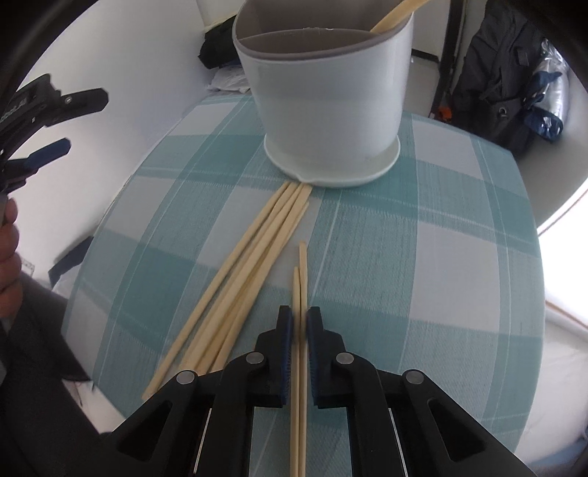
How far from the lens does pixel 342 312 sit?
0.421 feet

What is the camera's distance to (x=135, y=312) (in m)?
0.138

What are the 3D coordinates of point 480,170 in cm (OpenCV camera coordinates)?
(18.2, -8.4, 16.4)

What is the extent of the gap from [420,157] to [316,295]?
0.518 ft

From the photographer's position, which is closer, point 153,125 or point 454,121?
point 454,121

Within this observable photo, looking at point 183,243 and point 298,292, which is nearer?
point 298,292

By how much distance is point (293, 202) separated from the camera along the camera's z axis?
6.37 inches

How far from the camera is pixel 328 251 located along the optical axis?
14.5cm

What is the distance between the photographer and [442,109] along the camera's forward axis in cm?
73.7

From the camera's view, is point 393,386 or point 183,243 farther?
point 183,243

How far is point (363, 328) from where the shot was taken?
4.84 inches

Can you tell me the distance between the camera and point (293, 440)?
96mm

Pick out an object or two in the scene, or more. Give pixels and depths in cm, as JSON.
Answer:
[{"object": "white utensil holder", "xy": [330, 106], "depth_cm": 10.1}, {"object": "teal-and-white checked cloth", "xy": [441, 257], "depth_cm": 13.5}]

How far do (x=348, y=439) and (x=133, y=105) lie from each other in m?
1.149

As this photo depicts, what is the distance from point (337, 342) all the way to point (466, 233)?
0.133 m

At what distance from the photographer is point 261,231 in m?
0.155

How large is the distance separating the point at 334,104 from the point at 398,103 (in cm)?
4.6

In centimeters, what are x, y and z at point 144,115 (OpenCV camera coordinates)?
(-68.5, -61.2, 67.9)
